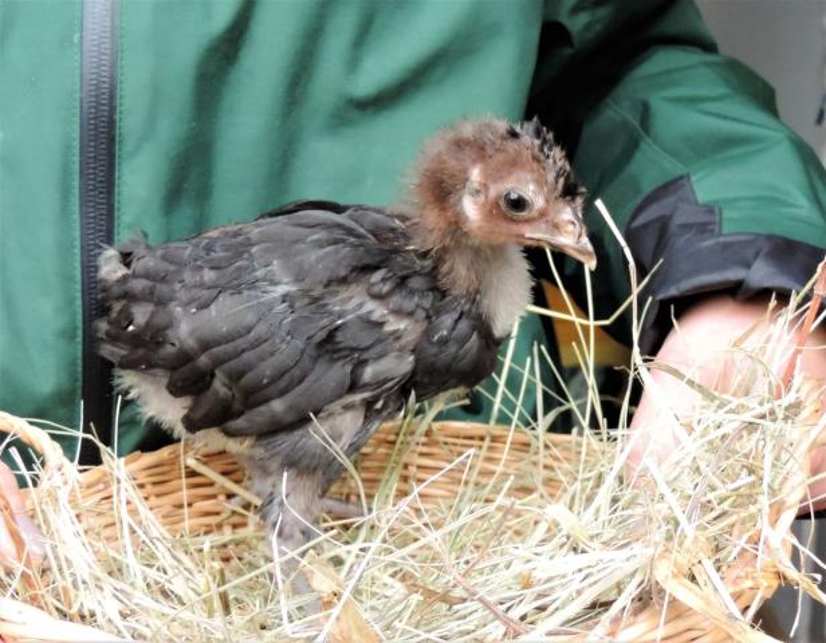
Can you tell how far the young chicken is from the camera? No need to be exact. Say it as you would aloud. Twenty-nine inches
Can you tell how far the black sleeve cuff is from the camera? No need to be exact. Say it as you would aloud. Thirty-one inches
Can you tell how far pixel <204, 390> is from the camera? No need to be exact. Say it as you would aloud. Thirty inches
Can you tell how far pixel <582, 32> is from the camera? No need to be exact. Say it as you would aloud. Thirty-five inches
Can you tell how far pixel <380, 403> is from the camera? No need to be exact. Say it as you would aloud. Thirty inches
Can you tell how far pixel <192, 223> is from the camera? No need to be exact. Say it as you would aloud. Thirty-four inches
